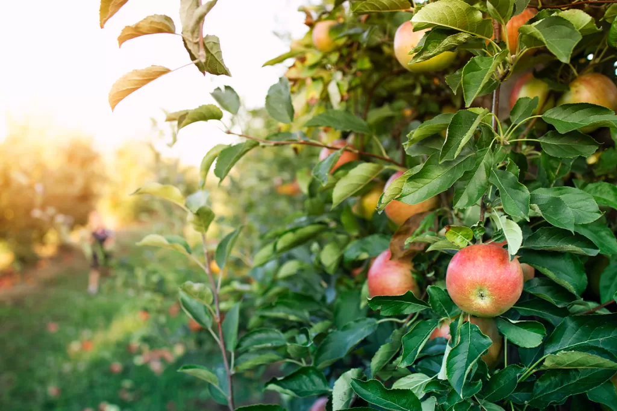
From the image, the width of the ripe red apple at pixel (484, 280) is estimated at 7.1 cm.
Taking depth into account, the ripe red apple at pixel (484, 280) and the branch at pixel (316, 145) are 28.9 cm apart.
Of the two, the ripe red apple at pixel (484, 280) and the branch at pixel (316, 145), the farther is the branch.
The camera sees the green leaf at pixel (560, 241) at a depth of 56.1 cm.
